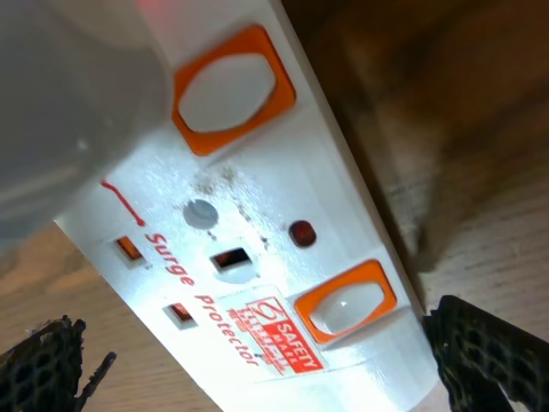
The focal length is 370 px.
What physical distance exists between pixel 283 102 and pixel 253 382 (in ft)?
0.27

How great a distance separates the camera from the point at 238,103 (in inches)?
2.74

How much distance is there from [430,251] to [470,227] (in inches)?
0.46

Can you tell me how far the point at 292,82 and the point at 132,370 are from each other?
14.6cm

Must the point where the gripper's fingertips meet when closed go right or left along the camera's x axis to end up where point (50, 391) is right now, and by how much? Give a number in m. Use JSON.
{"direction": "left", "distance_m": 0.043}

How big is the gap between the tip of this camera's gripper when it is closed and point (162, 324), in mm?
24

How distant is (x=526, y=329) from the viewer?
0.12 meters

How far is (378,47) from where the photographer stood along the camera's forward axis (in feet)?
0.27

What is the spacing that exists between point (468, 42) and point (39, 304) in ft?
0.55

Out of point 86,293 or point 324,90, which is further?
point 86,293

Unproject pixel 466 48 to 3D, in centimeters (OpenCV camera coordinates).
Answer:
(3.9, -3.2, 7.9)

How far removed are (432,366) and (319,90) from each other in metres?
0.08

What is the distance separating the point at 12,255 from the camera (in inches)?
5.16

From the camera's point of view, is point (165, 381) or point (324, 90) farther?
point (165, 381)

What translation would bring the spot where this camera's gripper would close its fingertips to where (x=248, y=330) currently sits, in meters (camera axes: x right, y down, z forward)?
(0.002, -0.002, 0.004)

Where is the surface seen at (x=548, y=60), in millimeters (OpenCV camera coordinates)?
(55, -29, 79)

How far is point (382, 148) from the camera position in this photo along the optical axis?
0.305 feet

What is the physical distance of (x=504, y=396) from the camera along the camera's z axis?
0.08 m

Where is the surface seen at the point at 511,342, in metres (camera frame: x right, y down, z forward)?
(0.043, 0.025, 0.072)

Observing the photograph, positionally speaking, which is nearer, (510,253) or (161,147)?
(161,147)

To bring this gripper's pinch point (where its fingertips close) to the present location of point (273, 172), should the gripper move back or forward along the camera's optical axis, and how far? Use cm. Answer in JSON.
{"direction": "back", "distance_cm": 1.8}

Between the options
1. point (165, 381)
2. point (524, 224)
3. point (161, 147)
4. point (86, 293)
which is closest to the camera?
point (161, 147)

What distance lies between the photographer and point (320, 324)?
93 mm

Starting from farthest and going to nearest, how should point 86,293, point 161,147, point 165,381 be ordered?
point 165,381
point 86,293
point 161,147

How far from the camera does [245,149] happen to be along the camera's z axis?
0.07 m

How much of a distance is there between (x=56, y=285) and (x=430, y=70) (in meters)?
0.14

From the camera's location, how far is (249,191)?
7.8 centimetres
